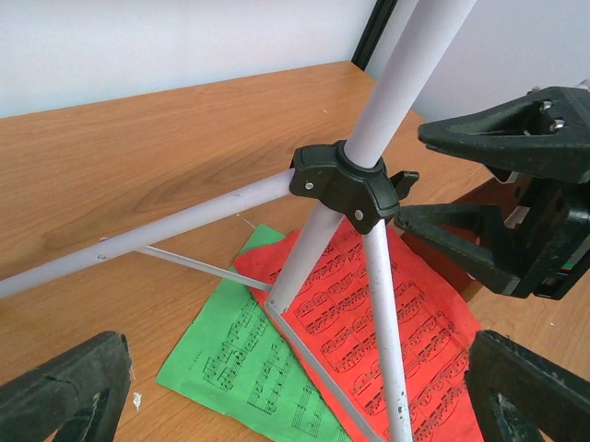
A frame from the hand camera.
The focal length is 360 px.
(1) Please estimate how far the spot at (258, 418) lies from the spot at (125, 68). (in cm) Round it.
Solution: 47 centimeters
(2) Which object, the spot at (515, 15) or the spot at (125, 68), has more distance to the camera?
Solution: The spot at (515, 15)
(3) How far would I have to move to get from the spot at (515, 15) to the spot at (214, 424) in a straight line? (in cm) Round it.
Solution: 75 centimeters
